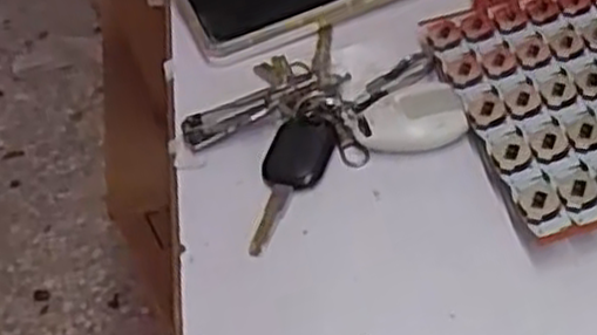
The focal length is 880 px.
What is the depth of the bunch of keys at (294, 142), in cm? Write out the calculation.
Opposite edges: (262, 215), (435, 65)
Physical span ≈ 11.2 cm
Apparent span = √((435 − 262)² + (215 − 65)²) = 229 px
Depth = focal length × physical span / apparent span = 880 × 11.2 / 229 = 43.0 cm
